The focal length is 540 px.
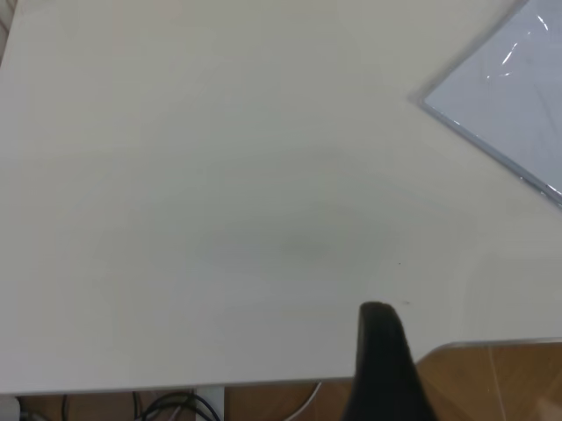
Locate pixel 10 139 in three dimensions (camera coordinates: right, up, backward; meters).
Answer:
(-0.279, 0.078, -0.549)

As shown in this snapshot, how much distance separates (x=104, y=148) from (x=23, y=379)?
0.227 metres

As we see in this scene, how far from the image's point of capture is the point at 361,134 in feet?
1.782

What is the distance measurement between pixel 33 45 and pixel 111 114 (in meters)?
0.140

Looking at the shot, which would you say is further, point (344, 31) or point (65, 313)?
point (344, 31)

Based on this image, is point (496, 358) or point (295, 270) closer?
point (295, 270)

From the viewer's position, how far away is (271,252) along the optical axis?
1.586 feet

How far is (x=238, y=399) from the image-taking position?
43.58 inches

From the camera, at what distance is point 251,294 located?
465 mm

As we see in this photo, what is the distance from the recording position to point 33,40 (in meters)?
0.609

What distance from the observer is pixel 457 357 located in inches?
45.06

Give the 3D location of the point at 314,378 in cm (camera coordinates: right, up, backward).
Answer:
(2.2, -12.9, -42.9)

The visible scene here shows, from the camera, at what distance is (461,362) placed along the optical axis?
1.140 m

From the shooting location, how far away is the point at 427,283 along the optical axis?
1.533 feet

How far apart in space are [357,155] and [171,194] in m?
0.185

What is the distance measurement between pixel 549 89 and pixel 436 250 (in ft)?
0.740

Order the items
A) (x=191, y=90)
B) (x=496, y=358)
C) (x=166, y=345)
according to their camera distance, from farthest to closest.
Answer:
1. (x=496, y=358)
2. (x=191, y=90)
3. (x=166, y=345)

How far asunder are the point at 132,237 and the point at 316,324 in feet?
0.610

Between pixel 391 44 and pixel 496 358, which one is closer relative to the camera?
pixel 391 44

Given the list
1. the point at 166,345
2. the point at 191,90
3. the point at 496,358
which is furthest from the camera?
the point at 496,358

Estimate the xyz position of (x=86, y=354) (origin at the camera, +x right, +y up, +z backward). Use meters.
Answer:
(-0.164, -0.113, -0.444)

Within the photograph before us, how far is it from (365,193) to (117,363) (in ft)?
0.871

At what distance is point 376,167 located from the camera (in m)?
0.525
